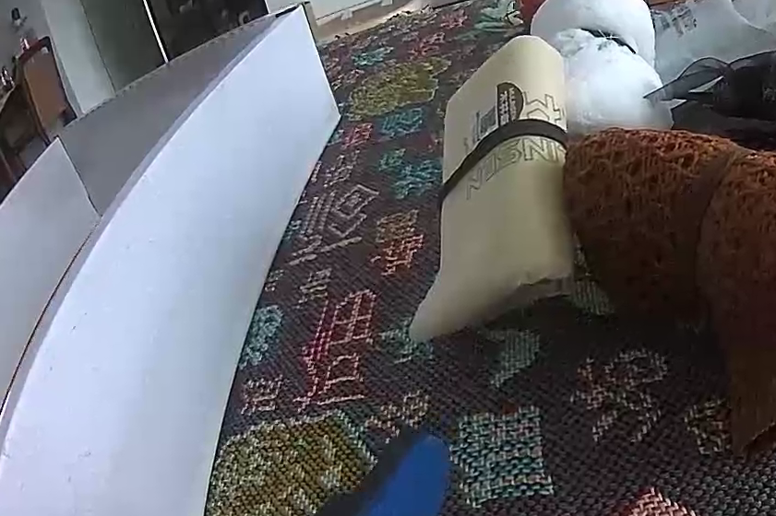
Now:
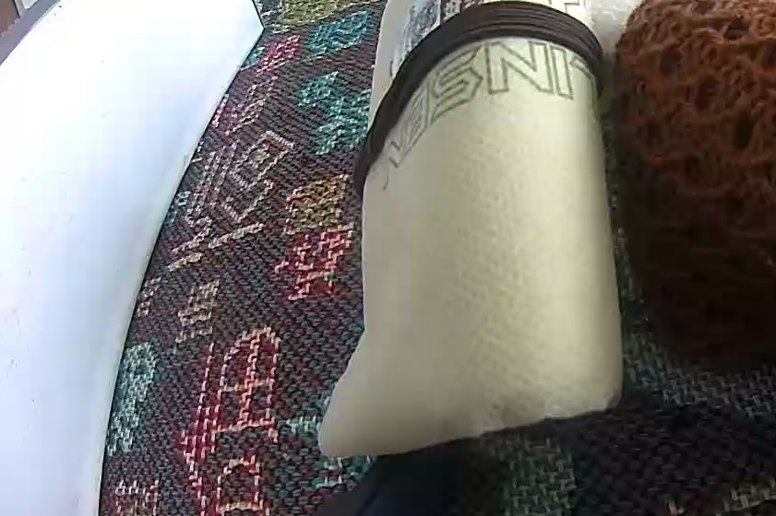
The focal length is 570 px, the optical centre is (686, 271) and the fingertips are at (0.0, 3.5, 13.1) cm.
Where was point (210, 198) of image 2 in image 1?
[319, 224]
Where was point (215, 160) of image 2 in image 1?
[319, 202]
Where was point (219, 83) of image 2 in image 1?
[315, 153]
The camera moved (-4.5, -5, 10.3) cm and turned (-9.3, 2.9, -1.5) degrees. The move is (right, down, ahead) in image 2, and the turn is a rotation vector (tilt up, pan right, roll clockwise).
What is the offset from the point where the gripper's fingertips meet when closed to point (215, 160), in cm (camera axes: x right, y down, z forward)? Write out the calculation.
Match in image 1: (319, 202)
Lens distortion: too large to triangulate
Estimated depth ≈ 17.3 cm
Right of the camera ≈ -19.6 cm
Down from the camera ≈ -4.6 cm
From the fingertips = (right, down, depth) − fingertips = (-19.6, -4.6, 17.3) − (0.0, 3.5, 13.1) = (-19.6, -8.1, 4.2) cm
Between the fingers? no
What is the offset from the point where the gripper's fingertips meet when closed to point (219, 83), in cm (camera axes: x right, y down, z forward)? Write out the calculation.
Match in image 1: (315, 153)
Lens distortion: too large to triangulate
Estimated depth ≈ 19.6 cm
Right of the camera ≈ -22.8 cm
Down from the camera ≈ -9.2 cm
From the fingertips = (right, down, depth) − fingertips = (-22.8, -9.2, 19.6) − (0.0, 3.5, 13.1) = (-22.8, -12.7, 6.5) cm
Between the fingers? no
